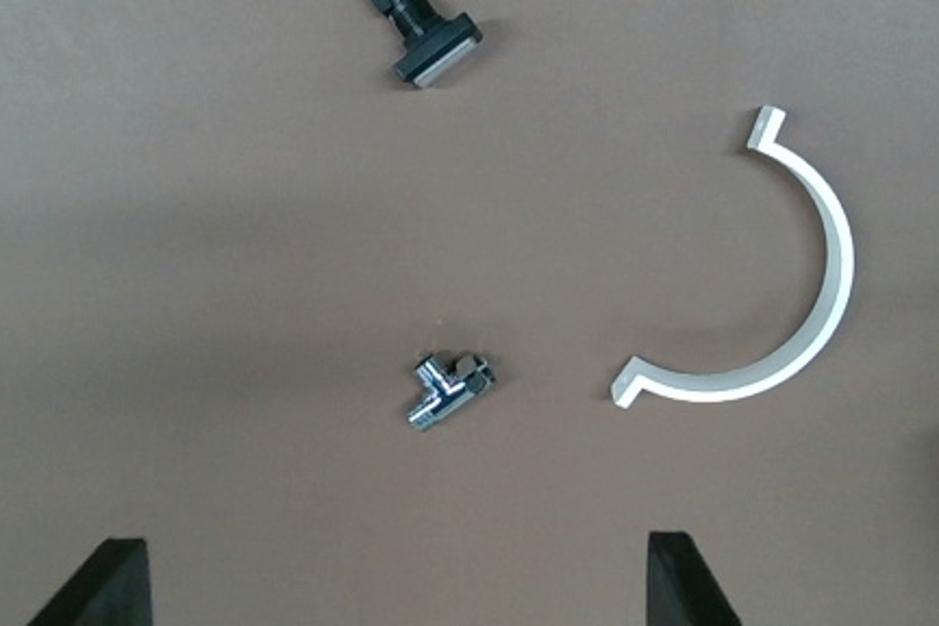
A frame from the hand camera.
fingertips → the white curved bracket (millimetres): 356
